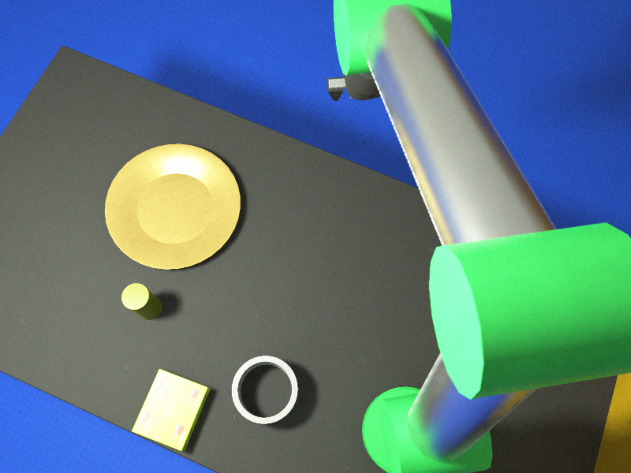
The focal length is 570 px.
Q: whether the cylinder at <141, 301> is farther from the viewer than the surface at <166, 214>
A: Nope
Q: I need to know: is the box at <171, 410> over 1.8 meters from the camera?
A: Nope
Q: How far from the camera would you say the surface at <217, 224> is? Use a full sentence.
A: Seen from the camera, the surface at <217, 224> lies at a depth of 0.908 meters.
Q: From the camera, how far is the surface at <443, 346>? Use a full sentence.
A: The camera depth at the surface at <443, 346> is 0.375 meters.
Q: Pick the farther one: the plate at <172, 206> or the surface at <315, 76>. Use a full sentence.
A: Comparing the surface at <315, 76> and the plate at <172, 206>, the more distant object is the surface at <315, 76>.
Q: Where along the depth axis is the surface at <464, 163>, counting from the camera? Use a full sentence.
A: The range from the camera to the surface at <464, 163> is 0.393 meters.
Q: how far away is the surface at <206, 440> from the camera in this shot
Use a full sentence.
A: From the lens, the surface at <206, 440> is about 0.817 meters away.
Q: How far from the camera would you say the surface at <89, 172> is? Use a full sentence.
A: The z-distance from the camera to the surface at <89, 172> is 0.938 meters.
